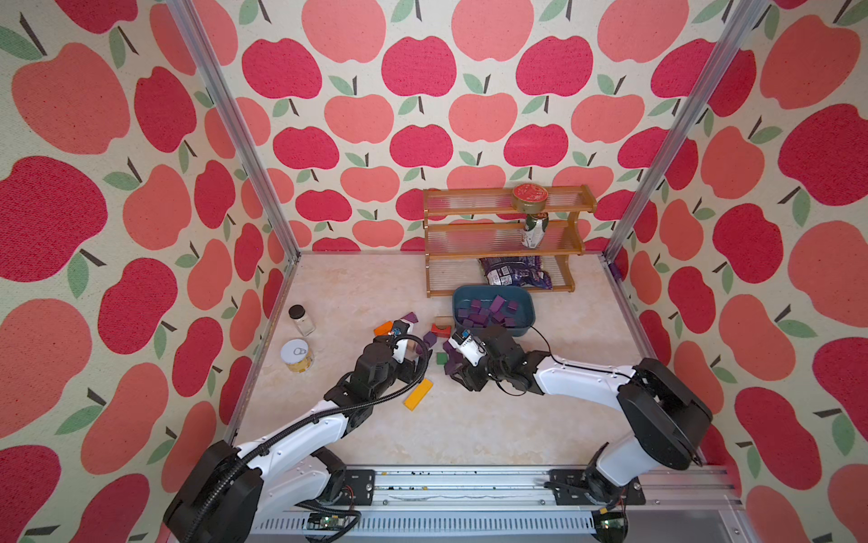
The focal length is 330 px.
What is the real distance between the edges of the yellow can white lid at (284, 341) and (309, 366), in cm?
10.0
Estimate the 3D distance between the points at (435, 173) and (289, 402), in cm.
78.4
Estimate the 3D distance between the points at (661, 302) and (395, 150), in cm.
91.1
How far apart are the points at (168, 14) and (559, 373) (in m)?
1.069
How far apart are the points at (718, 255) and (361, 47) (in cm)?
98.4
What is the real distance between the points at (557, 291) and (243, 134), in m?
1.045
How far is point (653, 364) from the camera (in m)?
0.491
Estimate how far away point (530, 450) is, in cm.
80.7
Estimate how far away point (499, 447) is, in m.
0.816
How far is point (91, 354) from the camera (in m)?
0.533
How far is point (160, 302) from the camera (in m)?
0.661
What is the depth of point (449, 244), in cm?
126.5
